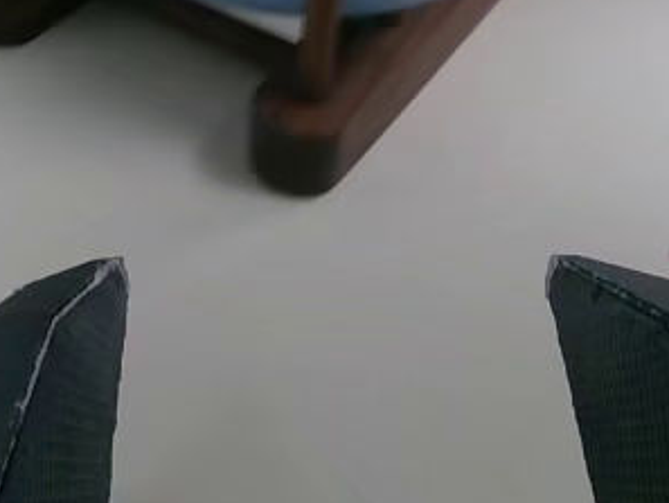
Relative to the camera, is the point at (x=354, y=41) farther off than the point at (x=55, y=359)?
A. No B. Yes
B
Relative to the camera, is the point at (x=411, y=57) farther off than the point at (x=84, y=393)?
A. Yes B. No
A
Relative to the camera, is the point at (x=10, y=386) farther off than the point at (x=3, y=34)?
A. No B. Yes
A
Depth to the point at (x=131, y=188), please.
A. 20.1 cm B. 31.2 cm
A
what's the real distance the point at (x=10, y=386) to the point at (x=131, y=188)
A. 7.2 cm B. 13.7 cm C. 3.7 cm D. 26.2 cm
B
